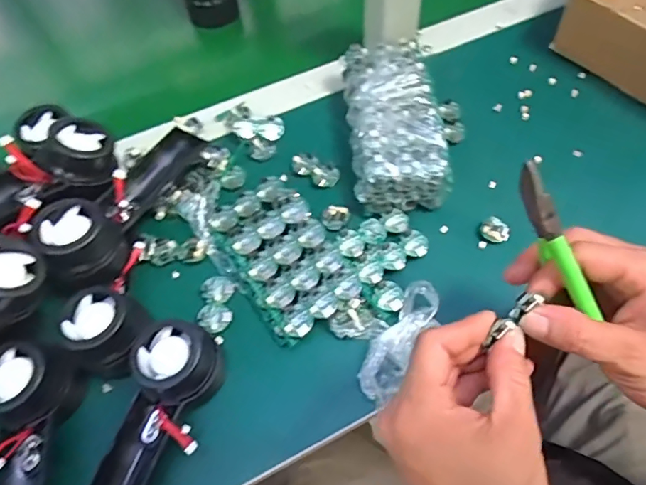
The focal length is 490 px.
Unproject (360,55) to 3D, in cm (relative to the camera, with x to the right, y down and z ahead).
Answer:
(3.7, -17.9, 46.8)

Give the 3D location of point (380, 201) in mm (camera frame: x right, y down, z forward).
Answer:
(51, -36, 426)

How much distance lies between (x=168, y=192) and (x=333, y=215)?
0.492 feet

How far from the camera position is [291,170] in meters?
0.470

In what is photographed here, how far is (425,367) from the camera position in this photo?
9.89 inches

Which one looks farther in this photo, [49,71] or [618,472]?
[49,71]

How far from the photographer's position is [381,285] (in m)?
0.392

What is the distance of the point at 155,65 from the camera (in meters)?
1.992

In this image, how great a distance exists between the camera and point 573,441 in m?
0.536

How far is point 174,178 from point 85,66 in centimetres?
194.6

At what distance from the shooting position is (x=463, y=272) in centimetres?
40.9

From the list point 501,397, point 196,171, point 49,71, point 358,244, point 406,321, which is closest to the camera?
point 501,397

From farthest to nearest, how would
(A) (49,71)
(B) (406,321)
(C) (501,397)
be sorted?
(A) (49,71) > (B) (406,321) > (C) (501,397)

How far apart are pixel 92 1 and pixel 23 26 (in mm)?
420

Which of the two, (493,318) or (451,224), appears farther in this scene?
(451,224)

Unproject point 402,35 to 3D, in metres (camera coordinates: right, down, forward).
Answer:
(0.078, -0.202, 0.472)

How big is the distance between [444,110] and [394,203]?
12.7cm

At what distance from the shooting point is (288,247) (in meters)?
0.404

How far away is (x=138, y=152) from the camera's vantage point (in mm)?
477

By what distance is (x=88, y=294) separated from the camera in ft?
1.222

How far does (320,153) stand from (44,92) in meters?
2.356

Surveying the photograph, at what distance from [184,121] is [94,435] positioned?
0.288 meters

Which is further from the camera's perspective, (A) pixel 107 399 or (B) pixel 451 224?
(B) pixel 451 224
